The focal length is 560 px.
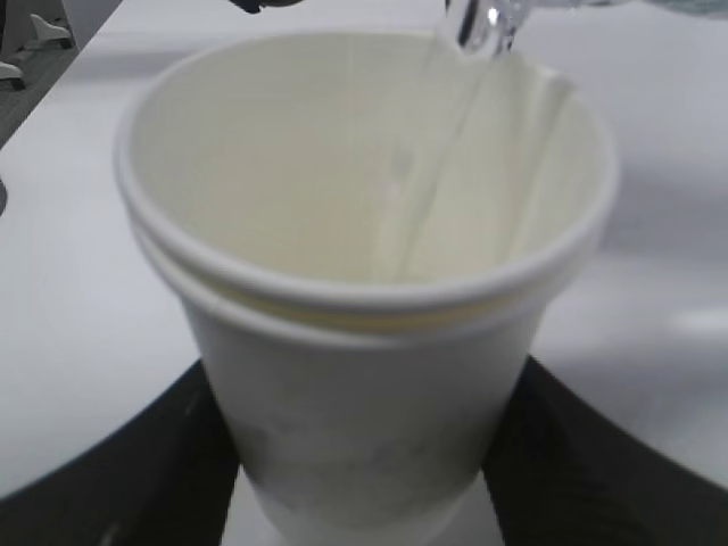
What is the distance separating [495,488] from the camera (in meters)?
0.107

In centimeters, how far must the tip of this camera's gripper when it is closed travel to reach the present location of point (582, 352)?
11.0

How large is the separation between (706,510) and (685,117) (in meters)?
0.367

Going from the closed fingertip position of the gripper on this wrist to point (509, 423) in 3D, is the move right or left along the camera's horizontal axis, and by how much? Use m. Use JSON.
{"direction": "right", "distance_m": 0.026}

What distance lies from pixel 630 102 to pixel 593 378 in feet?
0.877

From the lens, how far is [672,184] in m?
0.293

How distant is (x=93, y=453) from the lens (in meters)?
0.075

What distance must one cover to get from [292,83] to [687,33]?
1.770 ft

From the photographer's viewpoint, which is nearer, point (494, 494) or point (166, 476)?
point (166, 476)

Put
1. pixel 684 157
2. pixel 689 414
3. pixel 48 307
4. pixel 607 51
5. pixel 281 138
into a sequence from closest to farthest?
pixel 281 138
pixel 689 414
pixel 48 307
pixel 684 157
pixel 607 51

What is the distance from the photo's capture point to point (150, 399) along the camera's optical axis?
7.27 inches

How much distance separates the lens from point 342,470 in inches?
3.51

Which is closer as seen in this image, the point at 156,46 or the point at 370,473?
the point at 370,473

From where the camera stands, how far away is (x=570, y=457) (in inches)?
2.94

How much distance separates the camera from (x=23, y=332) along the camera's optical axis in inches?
8.39

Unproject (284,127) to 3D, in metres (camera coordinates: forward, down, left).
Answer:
(0.113, -0.025, 0.017)

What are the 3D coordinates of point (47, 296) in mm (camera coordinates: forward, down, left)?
(230, 18, 130)

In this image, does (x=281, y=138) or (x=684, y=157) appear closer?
(x=281, y=138)

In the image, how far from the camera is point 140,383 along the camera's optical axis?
19.1 cm

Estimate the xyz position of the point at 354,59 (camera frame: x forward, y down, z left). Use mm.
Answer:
(110, -38, 2)

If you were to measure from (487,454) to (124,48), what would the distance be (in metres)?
0.514

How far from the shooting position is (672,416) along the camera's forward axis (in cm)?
17.5

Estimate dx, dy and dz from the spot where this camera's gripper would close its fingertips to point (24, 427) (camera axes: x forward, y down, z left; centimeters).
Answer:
(5.8, 3.0, 10.7)

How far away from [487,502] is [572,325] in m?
0.081

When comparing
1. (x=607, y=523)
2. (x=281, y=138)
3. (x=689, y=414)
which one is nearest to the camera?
(x=607, y=523)

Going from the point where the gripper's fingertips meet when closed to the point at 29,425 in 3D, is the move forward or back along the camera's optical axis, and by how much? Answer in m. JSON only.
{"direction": "forward", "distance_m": 0.058}

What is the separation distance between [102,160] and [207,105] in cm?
25.8
